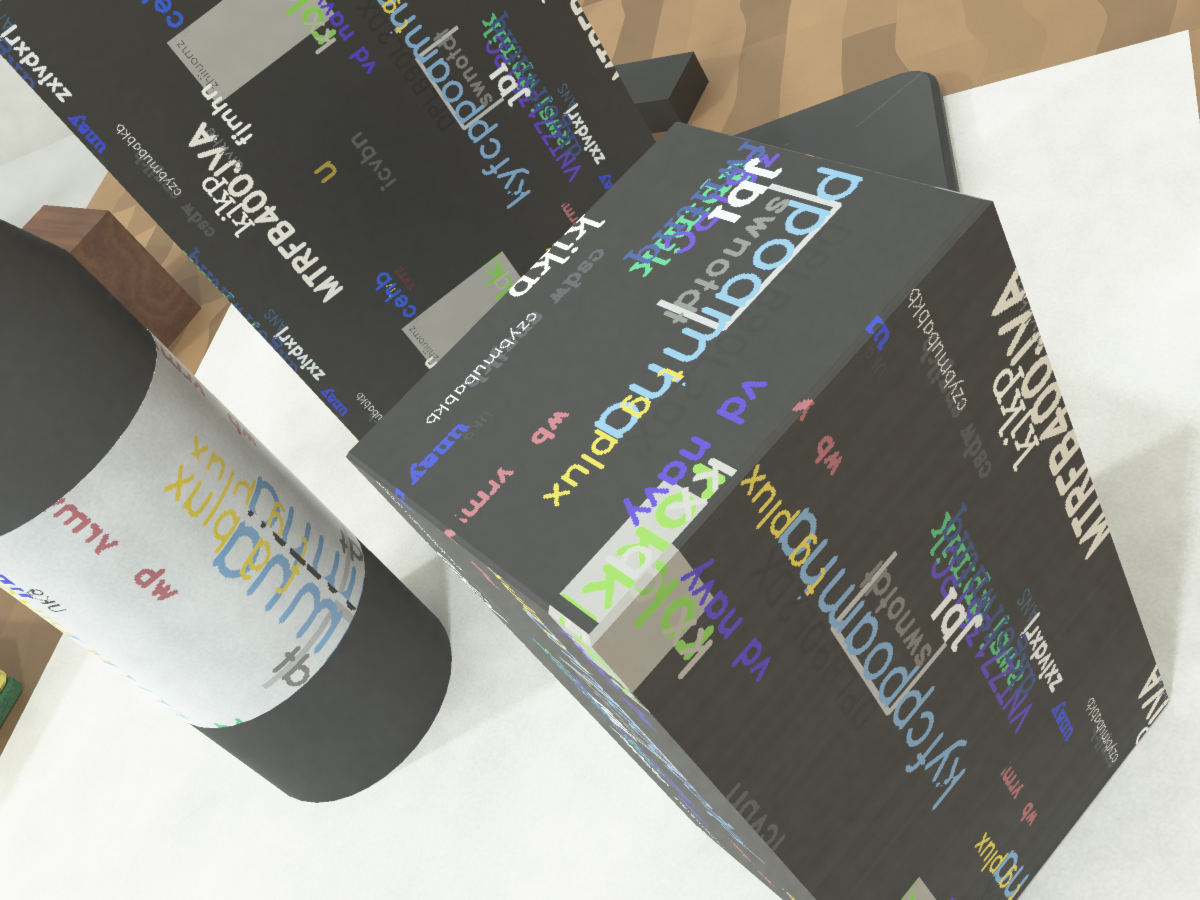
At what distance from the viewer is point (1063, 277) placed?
1.072ft

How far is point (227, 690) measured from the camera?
0.966 feet

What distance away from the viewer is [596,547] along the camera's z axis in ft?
0.514

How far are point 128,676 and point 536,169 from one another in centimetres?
14.5

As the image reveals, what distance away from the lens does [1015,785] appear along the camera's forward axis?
0.221 metres

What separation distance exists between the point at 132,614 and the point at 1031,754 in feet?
0.586

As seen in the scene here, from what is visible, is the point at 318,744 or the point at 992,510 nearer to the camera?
the point at 992,510

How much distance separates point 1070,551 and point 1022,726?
32 millimetres

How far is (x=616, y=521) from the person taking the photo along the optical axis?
0.518 feet

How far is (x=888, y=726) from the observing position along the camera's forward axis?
19.1 cm

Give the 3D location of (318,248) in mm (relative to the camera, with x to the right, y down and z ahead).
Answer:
(-58, -42, 273)

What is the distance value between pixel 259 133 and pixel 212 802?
0.609ft

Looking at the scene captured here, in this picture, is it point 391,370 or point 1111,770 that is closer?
point 1111,770

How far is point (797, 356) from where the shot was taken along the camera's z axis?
0.161 metres

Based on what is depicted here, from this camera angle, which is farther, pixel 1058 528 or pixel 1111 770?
pixel 1111 770

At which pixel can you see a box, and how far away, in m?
(793, 519), 0.162 m

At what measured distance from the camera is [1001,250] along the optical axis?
16.8 cm

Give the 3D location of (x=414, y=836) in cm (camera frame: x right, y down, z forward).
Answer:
(-4.4, 9.1, 31.1)
